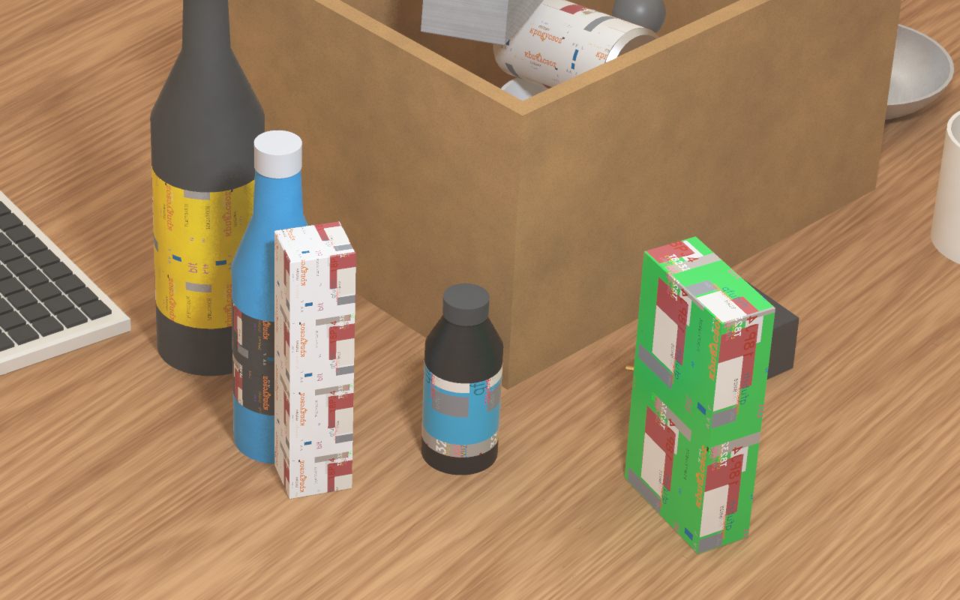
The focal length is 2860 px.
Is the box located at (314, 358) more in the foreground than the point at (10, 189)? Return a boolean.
True
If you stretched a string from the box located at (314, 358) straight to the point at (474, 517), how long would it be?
About 0.15 m
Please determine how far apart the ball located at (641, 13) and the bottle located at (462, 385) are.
About 0.38 m
